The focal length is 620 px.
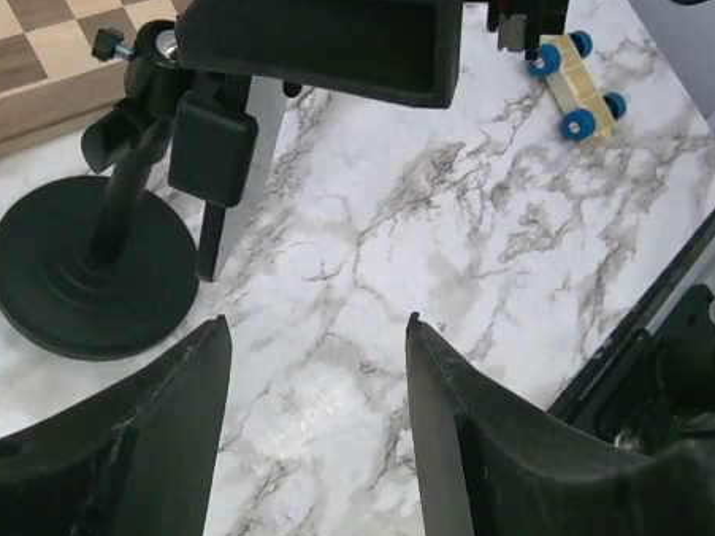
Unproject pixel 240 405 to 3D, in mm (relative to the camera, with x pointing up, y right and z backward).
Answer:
(-86, -74, -388)

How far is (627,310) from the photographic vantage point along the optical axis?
21.75 inches

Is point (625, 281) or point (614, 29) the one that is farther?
point (614, 29)

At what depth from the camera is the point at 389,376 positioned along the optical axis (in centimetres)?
43.8

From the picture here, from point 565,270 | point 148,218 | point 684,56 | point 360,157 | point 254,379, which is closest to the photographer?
point 148,218

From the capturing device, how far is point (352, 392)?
42.3cm

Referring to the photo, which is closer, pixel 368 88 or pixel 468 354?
pixel 368 88

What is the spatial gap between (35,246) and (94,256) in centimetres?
3.1

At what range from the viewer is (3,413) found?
0.332 metres

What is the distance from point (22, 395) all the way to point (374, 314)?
226 millimetres

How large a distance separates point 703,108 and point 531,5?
2.179ft

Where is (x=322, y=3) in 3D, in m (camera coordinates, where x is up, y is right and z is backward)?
(0.064, -0.008, -0.149)

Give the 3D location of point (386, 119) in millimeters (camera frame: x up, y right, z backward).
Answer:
(115, 22, -479)

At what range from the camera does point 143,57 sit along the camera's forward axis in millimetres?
214

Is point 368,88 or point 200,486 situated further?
point 368,88

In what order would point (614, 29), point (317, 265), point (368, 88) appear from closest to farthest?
point (368, 88) < point (317, 265) < point (614, 29)

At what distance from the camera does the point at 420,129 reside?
49.2 centimetres

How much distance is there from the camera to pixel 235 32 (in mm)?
160

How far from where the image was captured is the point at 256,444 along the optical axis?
0.388 m

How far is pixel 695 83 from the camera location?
2.248ft

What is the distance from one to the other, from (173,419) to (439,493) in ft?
0.143

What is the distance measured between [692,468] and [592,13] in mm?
672

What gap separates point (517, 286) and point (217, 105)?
0.369m
